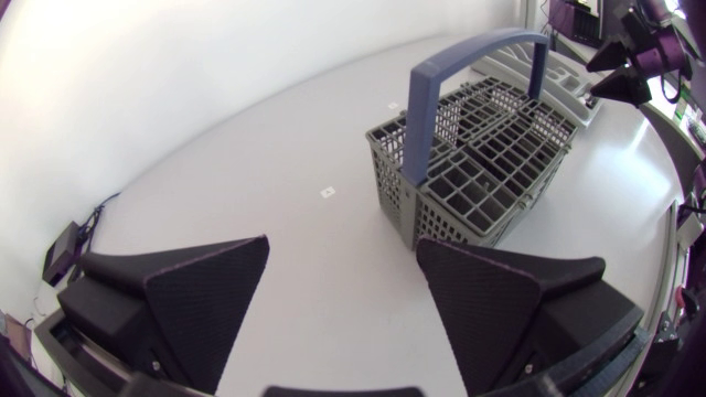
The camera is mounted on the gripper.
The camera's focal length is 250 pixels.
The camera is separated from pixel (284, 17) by 0.502 m.
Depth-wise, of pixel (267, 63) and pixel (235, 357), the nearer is pixel (235, 357).
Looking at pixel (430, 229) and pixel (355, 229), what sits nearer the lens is pixel (430, 229).
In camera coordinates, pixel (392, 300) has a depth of 0.238 m.
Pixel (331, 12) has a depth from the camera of 0.552 m.
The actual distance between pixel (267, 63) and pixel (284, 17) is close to 0.126 m.
